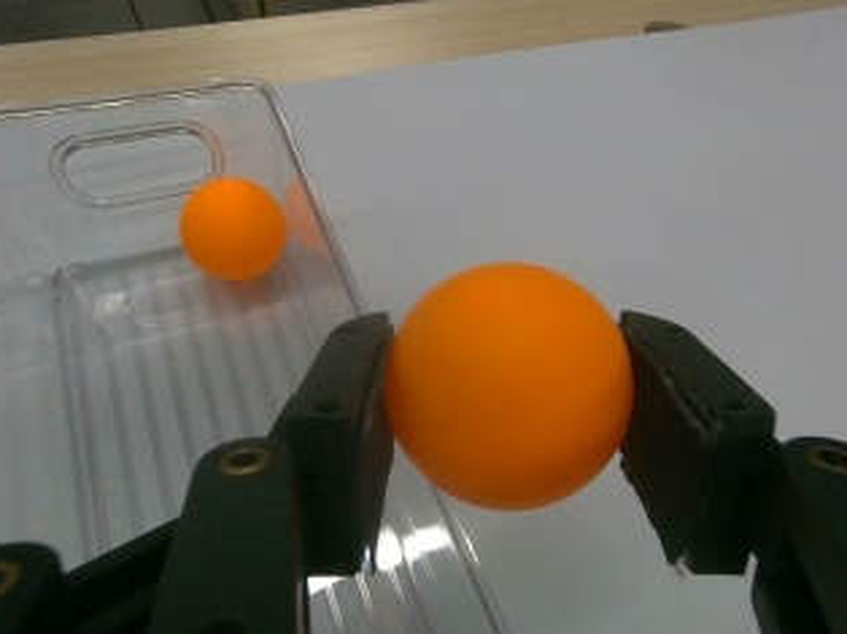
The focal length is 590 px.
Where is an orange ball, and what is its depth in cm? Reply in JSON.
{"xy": [230, 227], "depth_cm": 21.5}
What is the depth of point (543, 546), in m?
0.200
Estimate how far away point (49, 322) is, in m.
0.220
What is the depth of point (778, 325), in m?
0.272
